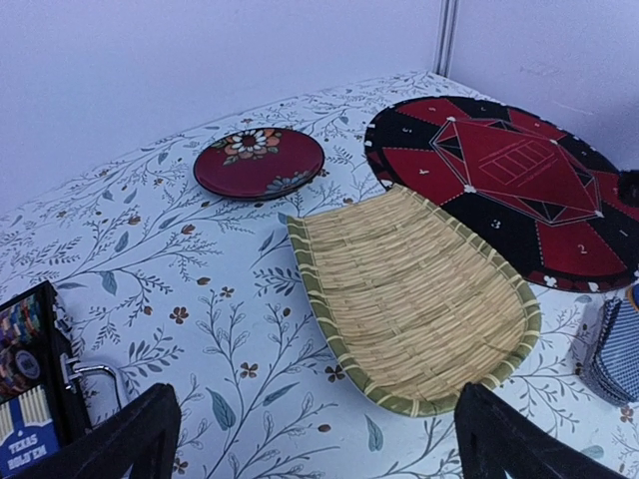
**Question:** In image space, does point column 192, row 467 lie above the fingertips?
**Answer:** no

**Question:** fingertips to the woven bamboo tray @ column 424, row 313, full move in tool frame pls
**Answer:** 85 mm right, 80 mm down and 143 mm forward

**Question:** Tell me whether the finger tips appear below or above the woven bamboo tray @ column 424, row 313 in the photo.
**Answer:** below

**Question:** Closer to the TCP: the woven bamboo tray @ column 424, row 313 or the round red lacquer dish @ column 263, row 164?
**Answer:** the woven bamboo tray

